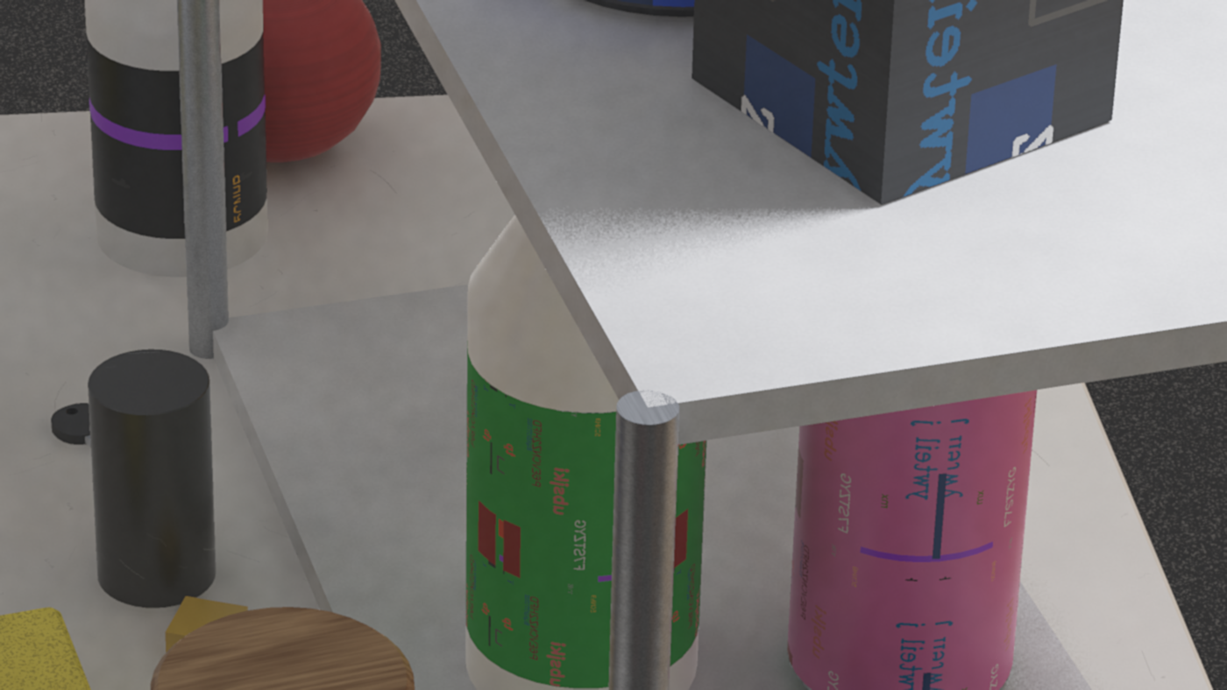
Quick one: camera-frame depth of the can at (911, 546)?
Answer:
Maybe 120 cm.
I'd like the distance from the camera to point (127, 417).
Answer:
Its depth is about 126 cm.
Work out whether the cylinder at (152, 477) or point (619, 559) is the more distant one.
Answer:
I'd go with the cylinder at (152, 477).
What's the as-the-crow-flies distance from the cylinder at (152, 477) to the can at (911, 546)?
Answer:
About 23 cm, straight-line.
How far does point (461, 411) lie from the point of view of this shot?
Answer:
Depth: 137 cm.
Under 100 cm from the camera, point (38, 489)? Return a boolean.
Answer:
False
